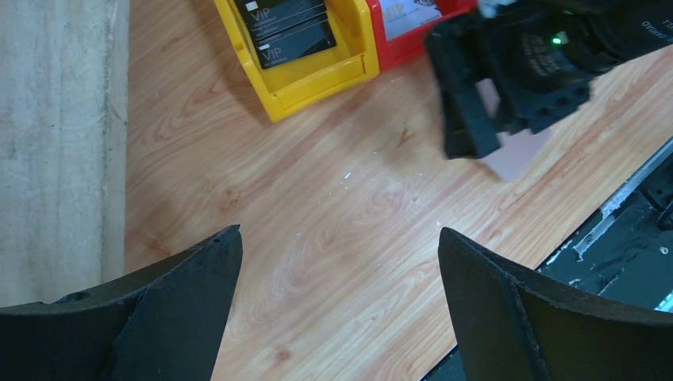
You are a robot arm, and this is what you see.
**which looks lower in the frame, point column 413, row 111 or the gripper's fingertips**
the gripper's fingertips

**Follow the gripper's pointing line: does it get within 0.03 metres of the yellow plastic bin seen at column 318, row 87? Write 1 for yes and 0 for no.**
0

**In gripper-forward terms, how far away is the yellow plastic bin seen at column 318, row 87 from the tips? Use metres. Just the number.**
0.206

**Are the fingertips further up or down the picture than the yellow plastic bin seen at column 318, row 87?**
down

